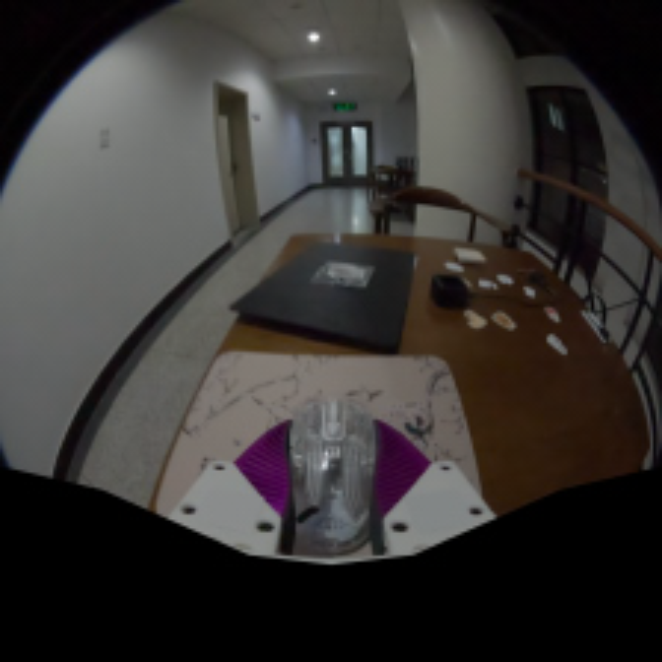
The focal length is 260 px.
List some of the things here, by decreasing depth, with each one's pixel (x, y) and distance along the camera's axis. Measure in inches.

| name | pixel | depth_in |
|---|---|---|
| wooden chair | [412, 193] | 43.8 |
| black laptop | [332, 291] | 14.7 |
| small white sticker | [500, 317] | 13.1 |
| small white sticker | [474, 320] | 12.9 |
| marble pattern mat | [243, 394] | 9.5 |

